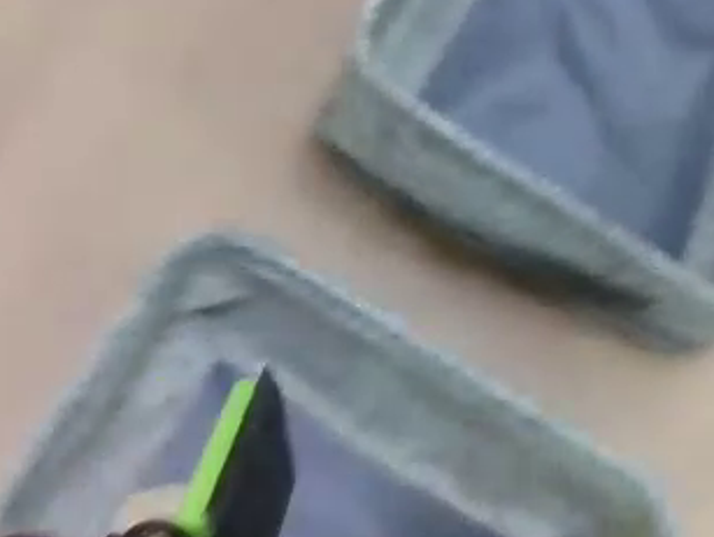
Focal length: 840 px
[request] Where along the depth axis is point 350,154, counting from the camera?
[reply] approx. 36.9 cm
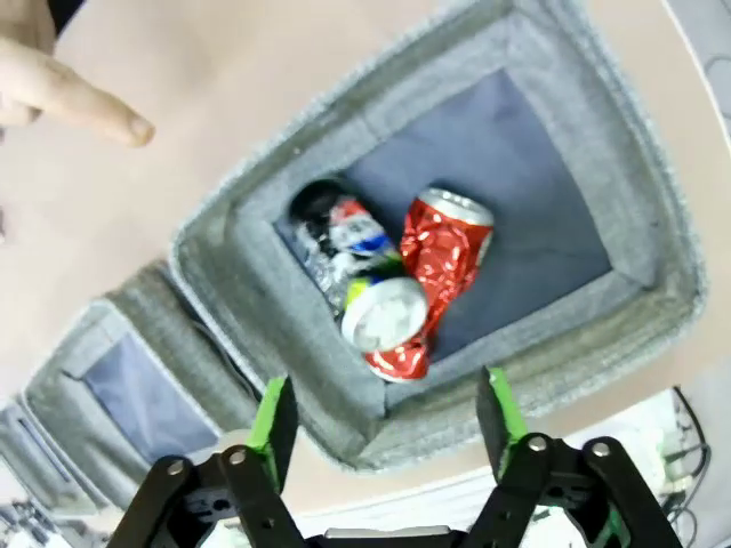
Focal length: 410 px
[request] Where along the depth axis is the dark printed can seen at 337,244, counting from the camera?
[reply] approx. 25.7 cm
